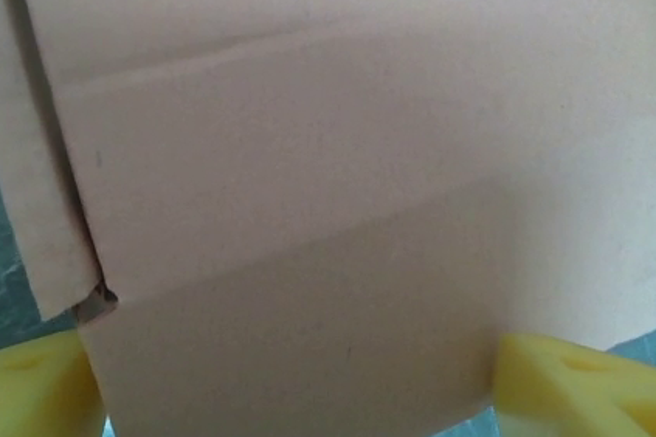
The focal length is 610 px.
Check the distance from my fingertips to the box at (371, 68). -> about 47 millimeters
